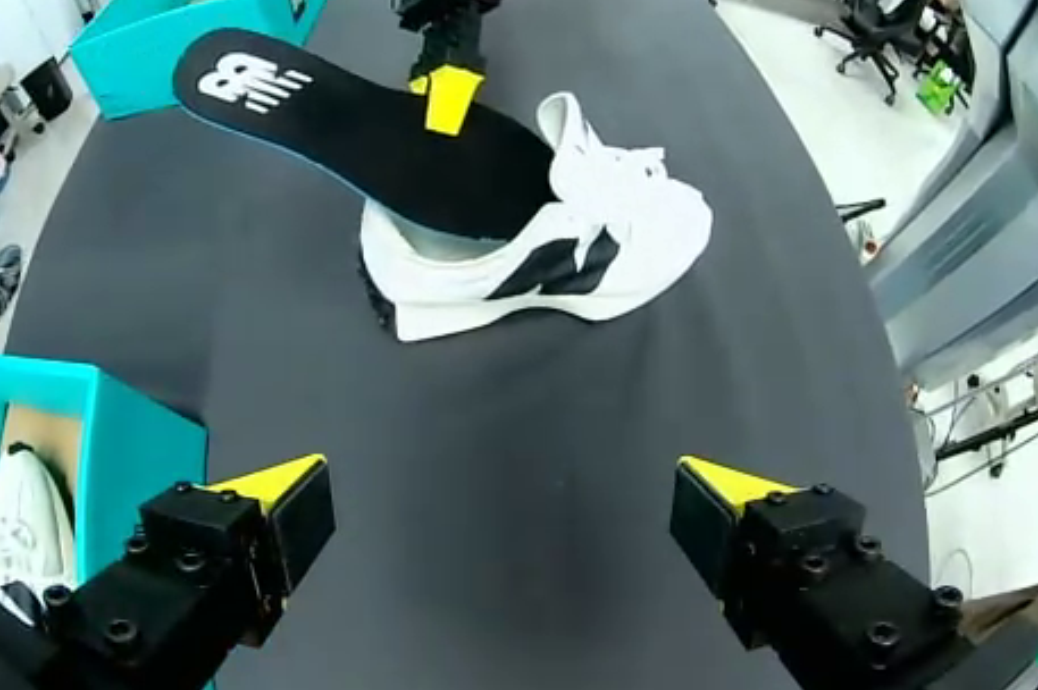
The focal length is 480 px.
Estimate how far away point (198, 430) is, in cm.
29.9
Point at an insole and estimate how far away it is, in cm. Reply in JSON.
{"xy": [475, 182], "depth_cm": 29.0}
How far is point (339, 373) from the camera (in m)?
0.346
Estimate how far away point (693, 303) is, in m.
0.400
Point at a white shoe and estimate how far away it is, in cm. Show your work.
Pixel: (623, 232)
Edge pixels: (387, 324), (661, 163)
Size in the image = √((661 - 387)² + (324 - 163)²) = 318 px
Real size ≈ 24.9 cm
Depth = focal length × real size / size in the image = 480 × 24.9 / 318 = 37.6 cm
